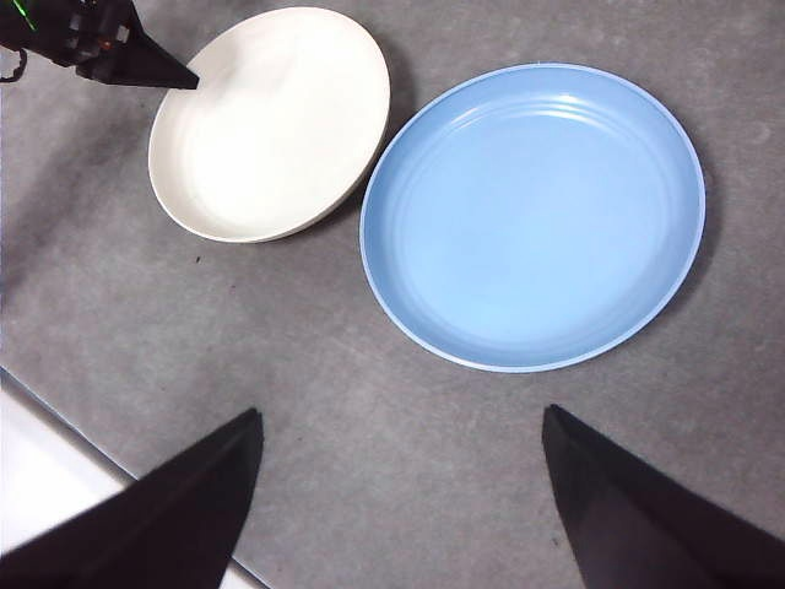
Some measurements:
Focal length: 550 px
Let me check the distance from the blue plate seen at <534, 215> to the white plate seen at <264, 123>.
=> 231 mm
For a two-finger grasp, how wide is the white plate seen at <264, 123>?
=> 198 mm
